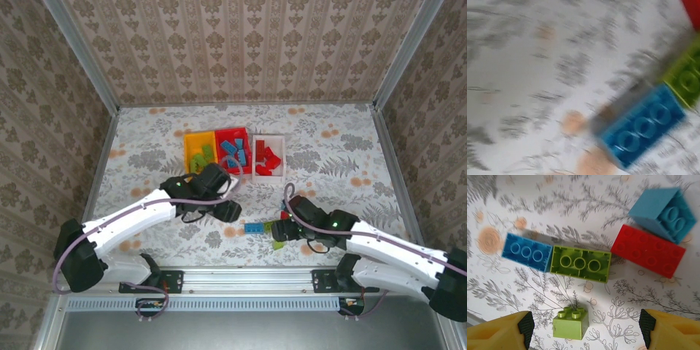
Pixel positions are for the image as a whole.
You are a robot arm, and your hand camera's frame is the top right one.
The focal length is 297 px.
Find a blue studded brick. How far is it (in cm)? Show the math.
Location: (642, 125)
Opposite edges: (609, 154), (676, 96)
Apparent span = √((676 − 609)² + (154 − 96)²) = 89 px
Physical span ≈ 6.6 cm
Distance = focal length × physical span / apparent span = 297 × 6.6 / 89 = 22.0 cm
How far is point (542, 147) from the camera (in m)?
0.219
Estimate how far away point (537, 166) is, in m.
0.218
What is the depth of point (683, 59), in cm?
22.1
